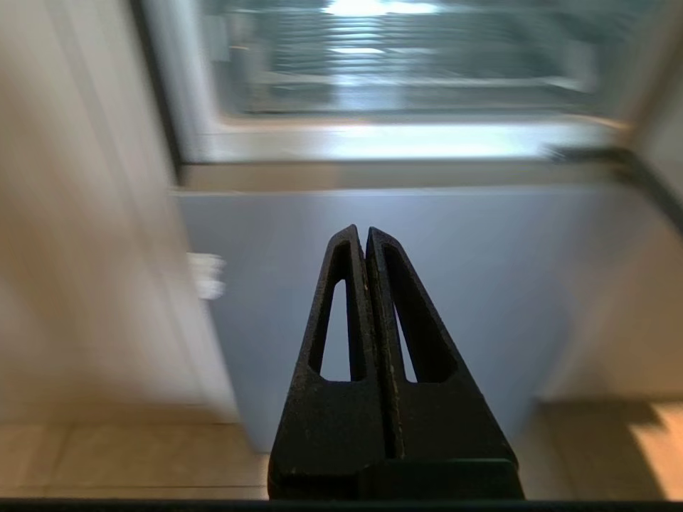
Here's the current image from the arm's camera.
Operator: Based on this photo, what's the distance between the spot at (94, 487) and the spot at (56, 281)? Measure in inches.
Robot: approx 22.0 inches
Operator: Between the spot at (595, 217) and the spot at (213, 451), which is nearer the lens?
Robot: The nearer one is the spot at (595, 217).
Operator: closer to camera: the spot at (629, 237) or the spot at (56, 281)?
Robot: The spot at (629, 237) is the nearer one.
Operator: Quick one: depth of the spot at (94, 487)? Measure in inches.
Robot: Roughly 40.2 inches from the viewpoint.
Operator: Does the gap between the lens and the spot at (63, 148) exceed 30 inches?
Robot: nope
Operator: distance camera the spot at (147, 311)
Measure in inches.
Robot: Around 32.4 inches.
